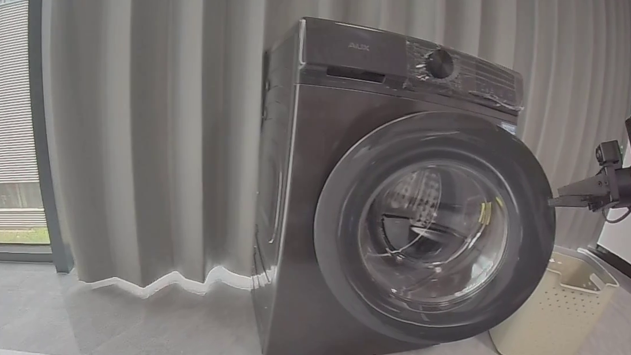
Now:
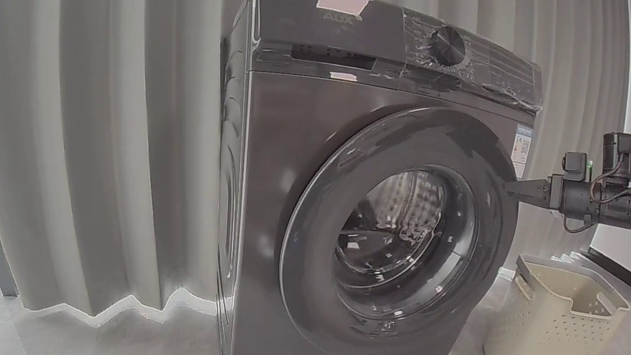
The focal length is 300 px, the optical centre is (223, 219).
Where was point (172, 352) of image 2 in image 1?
[214, 317]
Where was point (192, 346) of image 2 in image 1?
[231, 312]
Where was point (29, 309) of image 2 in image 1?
[84, 281]
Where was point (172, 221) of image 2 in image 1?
[216, 204]
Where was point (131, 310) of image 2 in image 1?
[174, 284]
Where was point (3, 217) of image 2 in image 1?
[69, 198]
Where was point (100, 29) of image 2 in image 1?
[161, 41]
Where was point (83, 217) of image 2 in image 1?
[142, 198]
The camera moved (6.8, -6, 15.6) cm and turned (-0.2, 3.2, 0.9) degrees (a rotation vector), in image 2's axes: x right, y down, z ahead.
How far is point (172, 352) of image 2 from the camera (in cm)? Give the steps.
In image 1: (214, 317)
Lens distortion: too large to triangulate
Estimated depth: about 82.0 cm
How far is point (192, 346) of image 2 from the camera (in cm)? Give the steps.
In image 1: (231, 312)
Lens distortion: too large to triangulate
Estimated depth: about 85.1 cm
